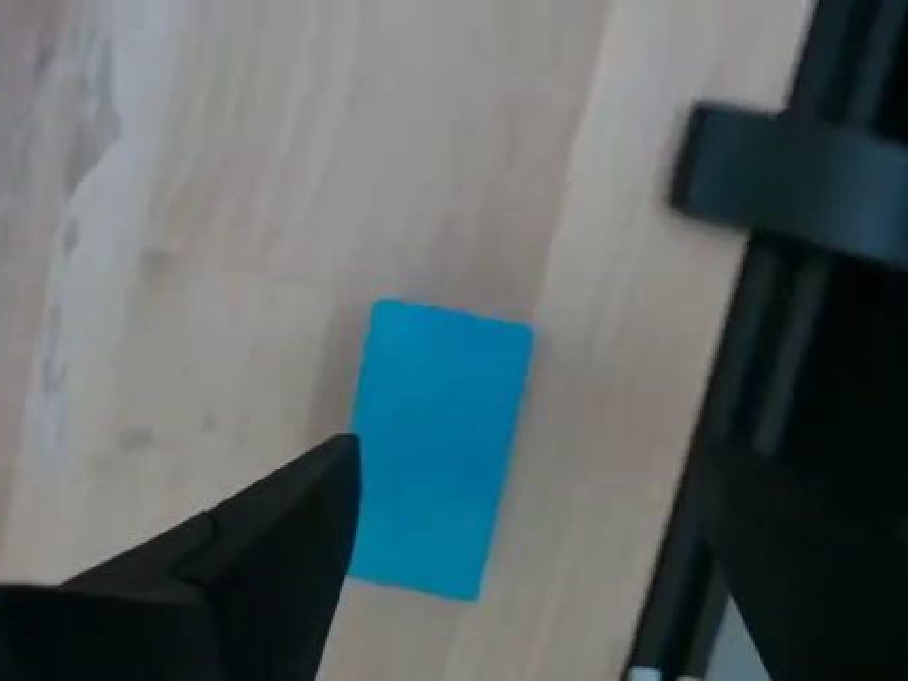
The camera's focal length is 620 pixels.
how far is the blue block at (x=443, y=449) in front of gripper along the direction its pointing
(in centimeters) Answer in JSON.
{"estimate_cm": 1.4}

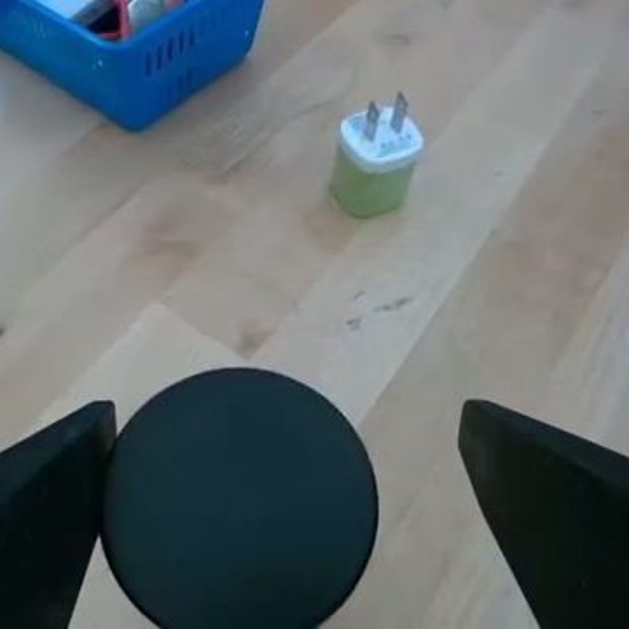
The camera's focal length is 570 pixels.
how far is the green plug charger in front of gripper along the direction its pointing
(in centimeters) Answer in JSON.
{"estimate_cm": 13.5}

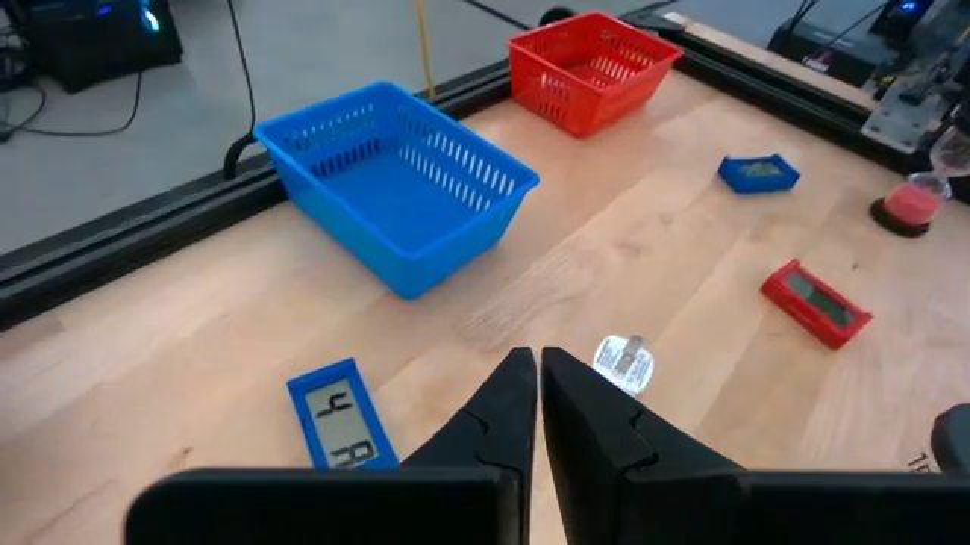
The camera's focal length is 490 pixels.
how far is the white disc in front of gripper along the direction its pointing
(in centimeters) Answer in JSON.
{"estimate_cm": 12.6}

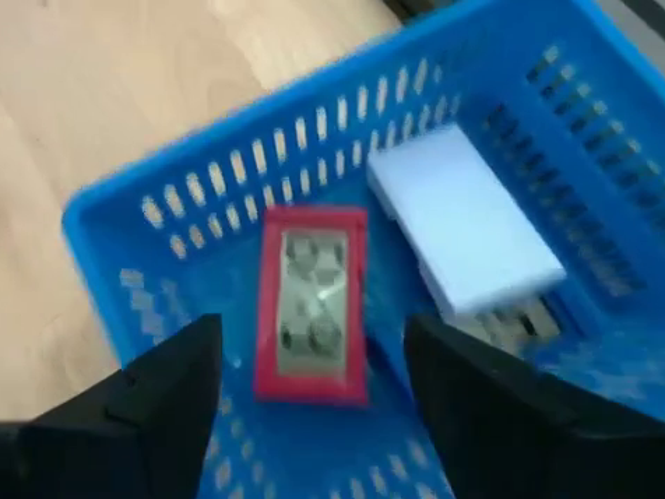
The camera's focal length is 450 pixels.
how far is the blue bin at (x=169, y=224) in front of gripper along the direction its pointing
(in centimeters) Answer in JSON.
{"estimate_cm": 3.3}

